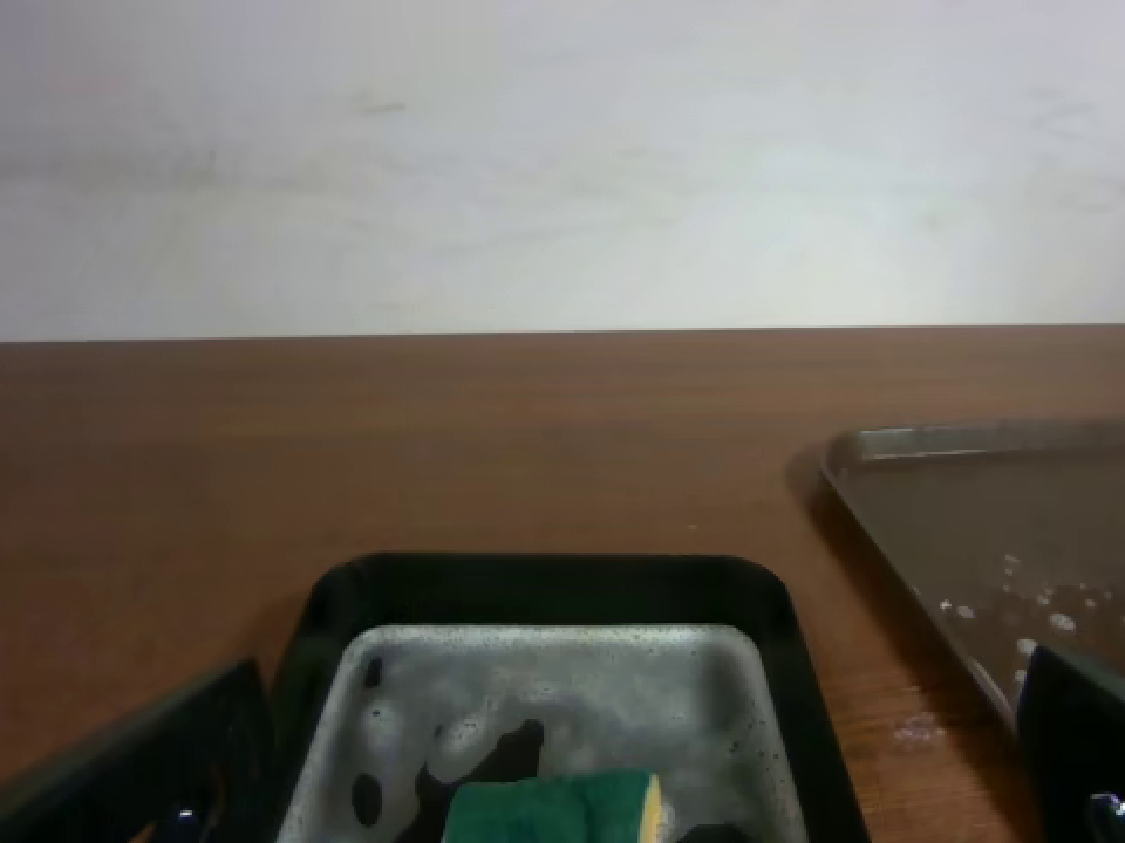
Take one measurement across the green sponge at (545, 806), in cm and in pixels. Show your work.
Physical span ~ 6.4 cm
Edge pixels: (451, 806), (659, 806)
Apparent span = 659 - 451 = 208 px
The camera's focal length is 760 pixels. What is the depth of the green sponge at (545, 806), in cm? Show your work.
Distance = focal length * physical span / apparent span = 760 * 6.4 / 208 = 23.4 cm
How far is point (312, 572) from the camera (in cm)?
36.1
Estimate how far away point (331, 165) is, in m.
0.54
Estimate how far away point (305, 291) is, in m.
0.57
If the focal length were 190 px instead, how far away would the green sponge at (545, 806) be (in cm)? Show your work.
Distance = focal length * physical span / apparent span = 190 * 6.4 / 208 = 5.8 cm
